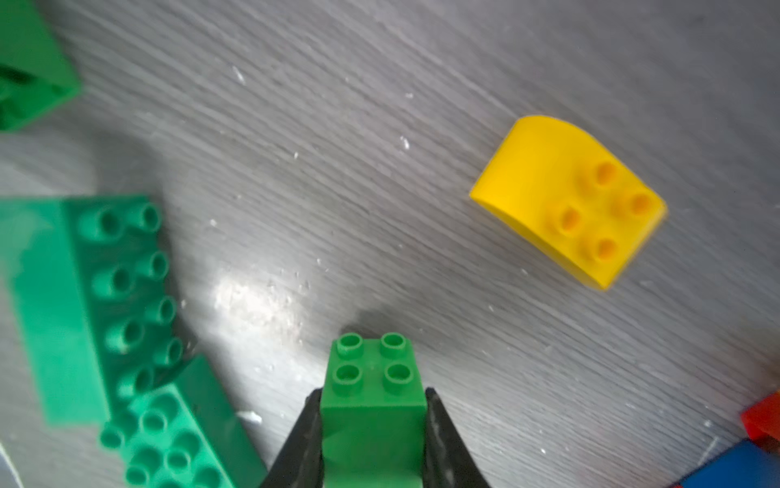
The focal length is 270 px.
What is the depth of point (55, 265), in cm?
7.1
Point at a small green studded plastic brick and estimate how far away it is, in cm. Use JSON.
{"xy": [372, 405], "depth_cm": 7.9}
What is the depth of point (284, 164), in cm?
9.9
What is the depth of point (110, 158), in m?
0.10
